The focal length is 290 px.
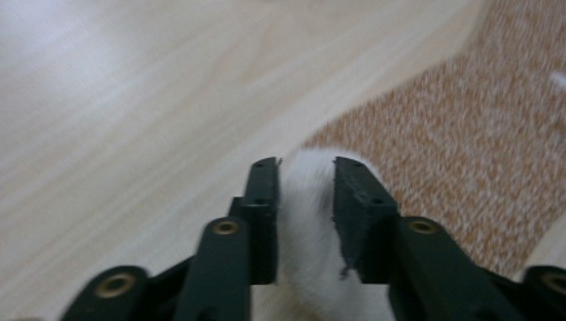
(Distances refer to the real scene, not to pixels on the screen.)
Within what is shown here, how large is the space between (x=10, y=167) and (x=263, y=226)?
150 millimetres

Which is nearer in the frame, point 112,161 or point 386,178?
point 386,178

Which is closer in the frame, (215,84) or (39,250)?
(39,250)

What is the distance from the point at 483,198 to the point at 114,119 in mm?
192

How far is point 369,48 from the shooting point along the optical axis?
0.186 meters

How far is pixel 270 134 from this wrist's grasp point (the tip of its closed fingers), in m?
0.049

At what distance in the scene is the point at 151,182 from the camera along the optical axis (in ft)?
0.461

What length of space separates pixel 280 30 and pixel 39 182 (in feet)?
0.530

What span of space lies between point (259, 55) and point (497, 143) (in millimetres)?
137

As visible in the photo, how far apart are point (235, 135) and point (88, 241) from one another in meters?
0.082

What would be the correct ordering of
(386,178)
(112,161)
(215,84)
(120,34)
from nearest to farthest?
1. (386,178)
2. (112,161)
3. (215,84)
4. (120,34)

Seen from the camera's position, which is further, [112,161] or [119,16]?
[119,16]

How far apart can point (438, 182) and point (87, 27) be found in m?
0.235

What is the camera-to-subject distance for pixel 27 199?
136 millimetres

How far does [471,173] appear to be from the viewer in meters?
0.129

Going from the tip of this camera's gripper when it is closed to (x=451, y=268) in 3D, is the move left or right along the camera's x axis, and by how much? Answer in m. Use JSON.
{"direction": "right", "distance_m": 0.023}

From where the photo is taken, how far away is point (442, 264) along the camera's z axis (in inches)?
2.22

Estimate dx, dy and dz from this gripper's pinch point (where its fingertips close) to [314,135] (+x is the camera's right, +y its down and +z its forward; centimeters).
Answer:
(0.7, -2.1, 4.0)

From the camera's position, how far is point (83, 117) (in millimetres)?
159

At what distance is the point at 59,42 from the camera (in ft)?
0.611

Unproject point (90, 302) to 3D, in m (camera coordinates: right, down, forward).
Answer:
(-0.034, 0.025, 0.051)

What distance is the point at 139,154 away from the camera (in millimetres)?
148

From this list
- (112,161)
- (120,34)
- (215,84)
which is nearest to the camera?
(112,161)

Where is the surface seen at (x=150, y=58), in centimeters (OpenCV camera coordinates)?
(-8.3, -6.4, 18.0)

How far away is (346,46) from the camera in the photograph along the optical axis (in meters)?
0.187

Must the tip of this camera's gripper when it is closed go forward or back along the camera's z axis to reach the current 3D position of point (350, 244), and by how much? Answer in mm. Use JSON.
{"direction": "back", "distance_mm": 29}

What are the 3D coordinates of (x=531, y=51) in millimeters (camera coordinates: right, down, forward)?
(147, -64, 170)
